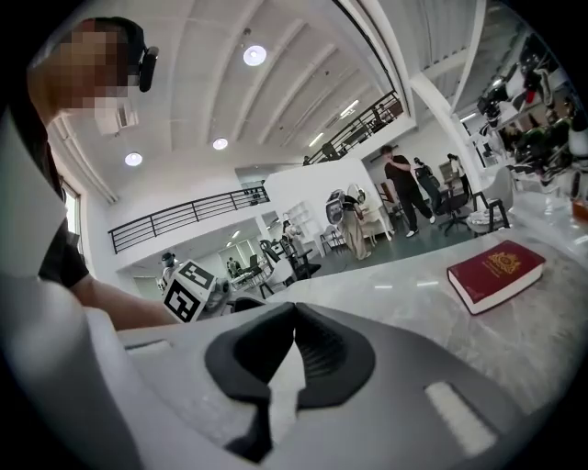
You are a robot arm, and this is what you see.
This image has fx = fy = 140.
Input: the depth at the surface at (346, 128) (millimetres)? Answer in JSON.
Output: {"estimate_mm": 4350}
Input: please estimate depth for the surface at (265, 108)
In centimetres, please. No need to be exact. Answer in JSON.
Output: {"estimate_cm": 486}
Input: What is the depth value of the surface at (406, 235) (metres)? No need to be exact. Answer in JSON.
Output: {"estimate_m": 2.49}
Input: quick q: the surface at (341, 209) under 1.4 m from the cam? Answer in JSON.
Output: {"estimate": false}
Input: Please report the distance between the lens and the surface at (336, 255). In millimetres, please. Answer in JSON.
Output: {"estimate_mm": 3809}
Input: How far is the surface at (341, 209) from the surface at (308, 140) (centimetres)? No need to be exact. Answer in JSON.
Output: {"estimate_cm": 816}
